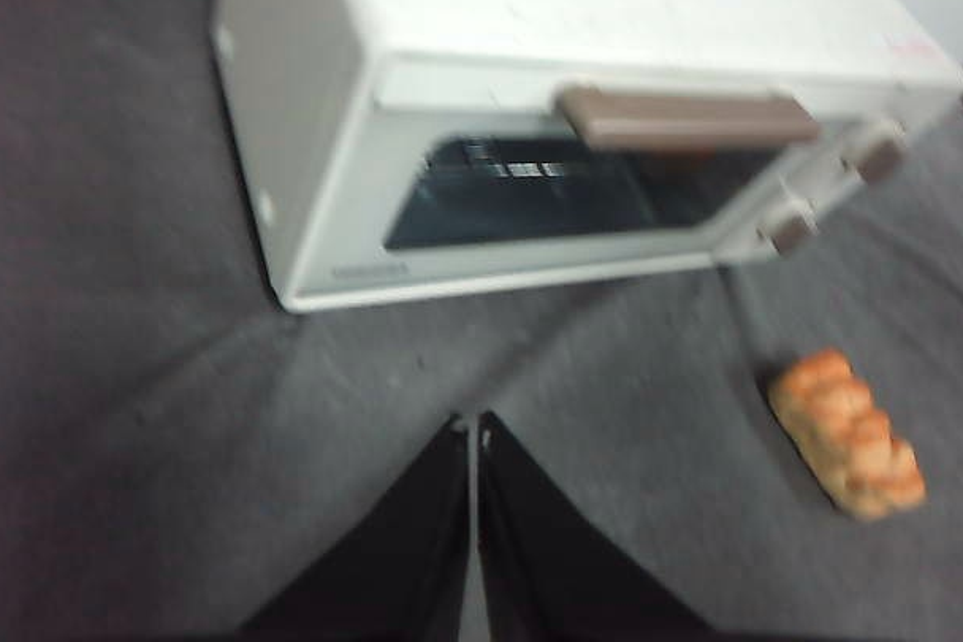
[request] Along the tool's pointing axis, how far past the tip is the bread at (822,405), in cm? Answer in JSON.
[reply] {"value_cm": 28.7}
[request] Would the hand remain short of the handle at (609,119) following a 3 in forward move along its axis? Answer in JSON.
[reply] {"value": true}
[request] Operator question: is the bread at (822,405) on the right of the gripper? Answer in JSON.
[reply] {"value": true}
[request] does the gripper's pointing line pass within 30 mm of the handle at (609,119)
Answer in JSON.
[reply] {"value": false}
